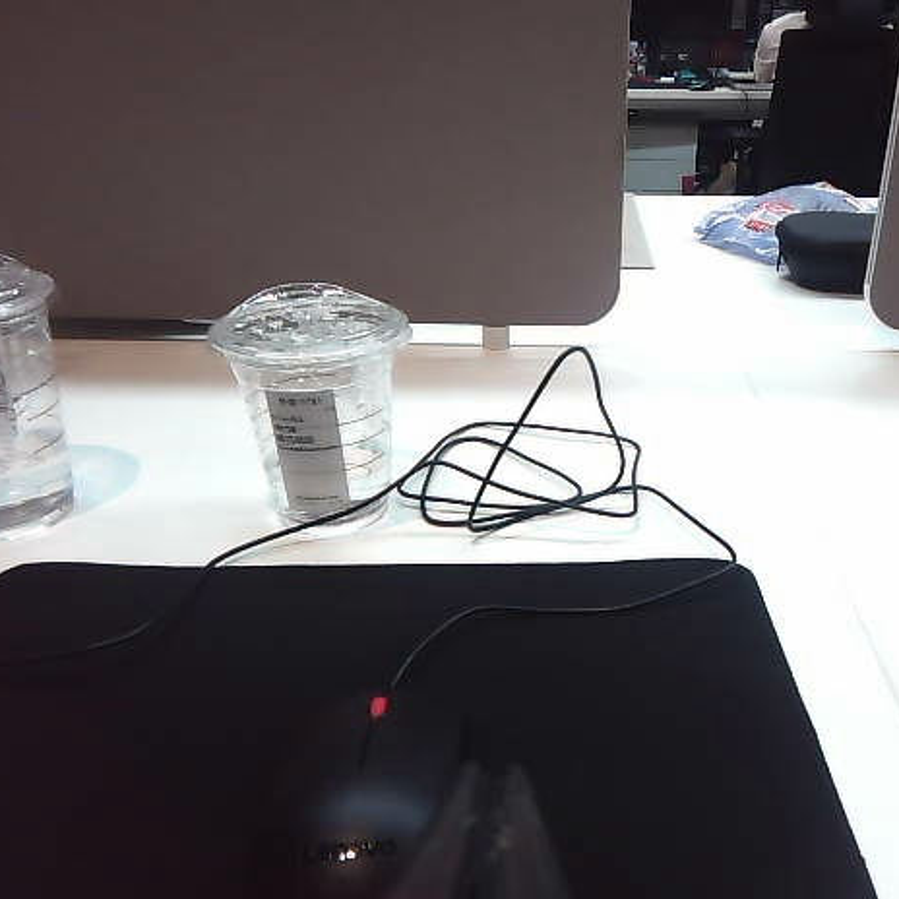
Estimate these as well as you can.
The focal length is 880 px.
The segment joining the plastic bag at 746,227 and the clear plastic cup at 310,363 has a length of 78.6 centimeters.
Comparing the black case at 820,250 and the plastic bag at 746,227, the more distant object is the plastic bag.
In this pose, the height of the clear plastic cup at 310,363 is 11.1 centimeters.
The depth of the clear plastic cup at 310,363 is 41.4 centimeters.
